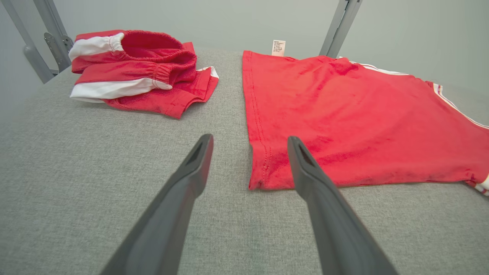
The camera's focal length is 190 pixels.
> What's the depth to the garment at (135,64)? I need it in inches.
Around 8.3 in.
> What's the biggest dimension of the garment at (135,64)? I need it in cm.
Around 19.8 cm.
